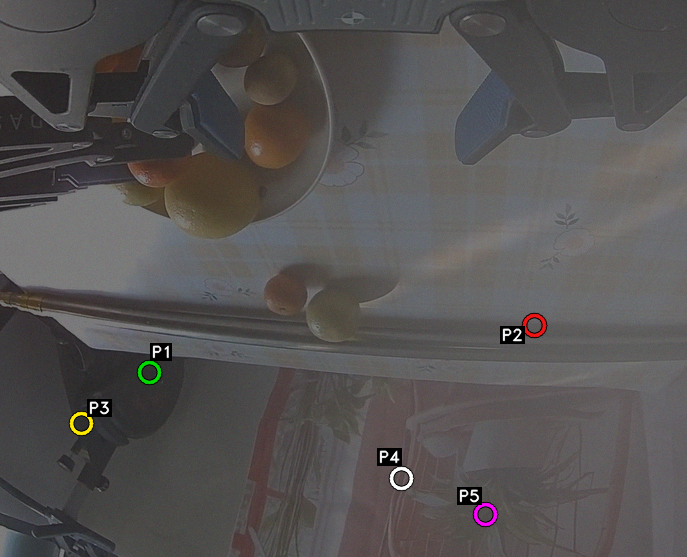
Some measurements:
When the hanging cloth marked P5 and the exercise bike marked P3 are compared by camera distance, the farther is the exercise bike.
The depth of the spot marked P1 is 137 centimeters.
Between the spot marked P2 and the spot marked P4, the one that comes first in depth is the spot marked P2.
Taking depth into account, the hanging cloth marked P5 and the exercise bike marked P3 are 111 centimeters apart.
